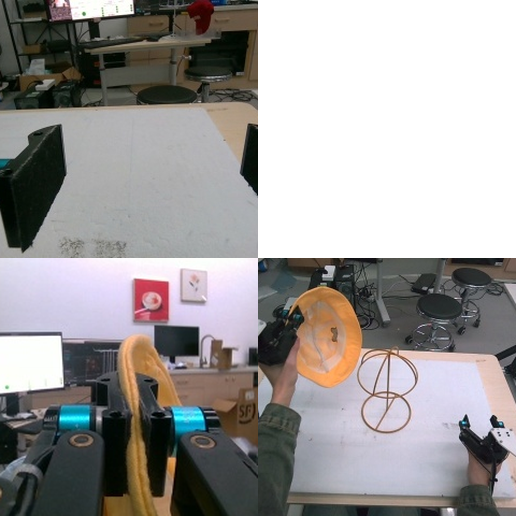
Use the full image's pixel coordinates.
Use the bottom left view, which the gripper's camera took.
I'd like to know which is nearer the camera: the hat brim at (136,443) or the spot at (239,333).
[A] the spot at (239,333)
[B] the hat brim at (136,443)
B
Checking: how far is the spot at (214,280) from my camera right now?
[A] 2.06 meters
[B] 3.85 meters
B
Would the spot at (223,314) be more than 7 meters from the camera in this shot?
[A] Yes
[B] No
B
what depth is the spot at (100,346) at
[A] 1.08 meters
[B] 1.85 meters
B
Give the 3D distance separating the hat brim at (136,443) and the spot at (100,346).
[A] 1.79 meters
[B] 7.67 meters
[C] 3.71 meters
A
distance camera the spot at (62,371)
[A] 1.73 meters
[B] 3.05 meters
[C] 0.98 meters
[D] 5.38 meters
A
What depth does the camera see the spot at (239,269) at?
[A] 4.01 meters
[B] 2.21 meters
A
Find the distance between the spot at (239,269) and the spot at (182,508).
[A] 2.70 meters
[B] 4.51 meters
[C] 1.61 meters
B
